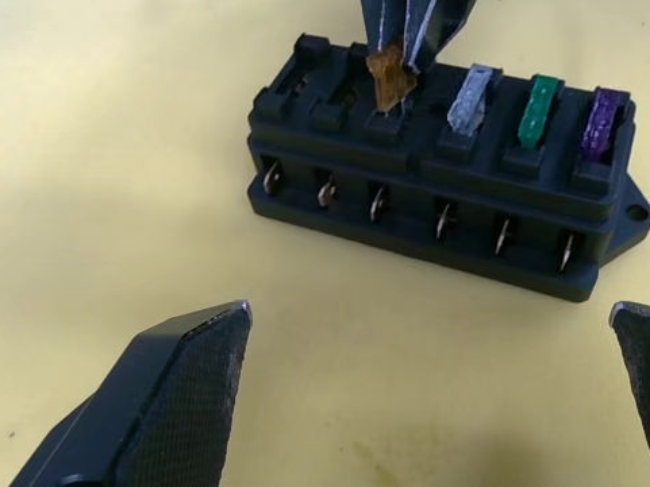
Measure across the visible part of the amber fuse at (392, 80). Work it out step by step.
Physical span ~ 1.2 cm
Endpoints: (381, 50), (400, 102)
Apparent span = sqrt((400 - 381)**2 + (102 - 50)**2) = 55 px
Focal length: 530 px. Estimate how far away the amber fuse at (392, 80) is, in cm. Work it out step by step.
Depth = focal length * physical span / apparent span = 530 * 1.2 / 55 = 11.6 cm
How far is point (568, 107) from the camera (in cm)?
12.6
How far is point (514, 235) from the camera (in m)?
0.128
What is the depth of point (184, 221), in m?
0.154
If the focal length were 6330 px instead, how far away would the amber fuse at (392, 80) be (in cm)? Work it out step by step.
Depth = focal length * physical span / apparent span = 6330 * 1.2 / 55 = 138.1 cm
